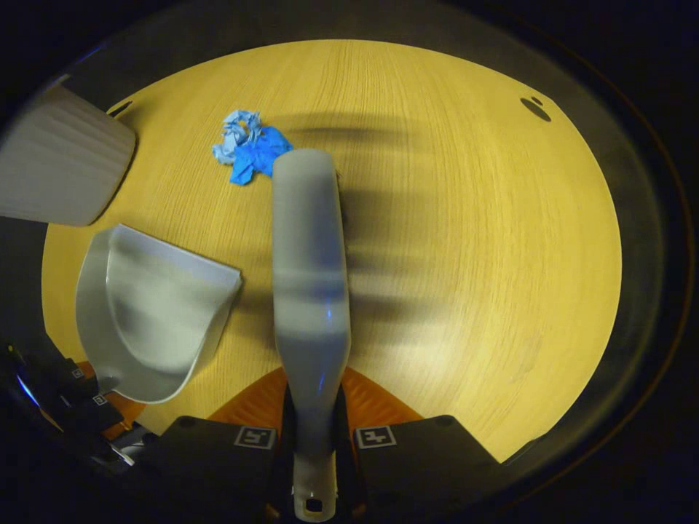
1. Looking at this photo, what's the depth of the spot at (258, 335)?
16.4 centimeters.
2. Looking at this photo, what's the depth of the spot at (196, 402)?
15.5 centimeters.
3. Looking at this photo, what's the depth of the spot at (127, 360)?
14.1 centimeters.
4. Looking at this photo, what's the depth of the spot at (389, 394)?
10.2 centimeters.
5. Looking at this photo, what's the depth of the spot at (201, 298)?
16.5 centimeters.
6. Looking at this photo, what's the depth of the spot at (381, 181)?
17.2 centimeters.
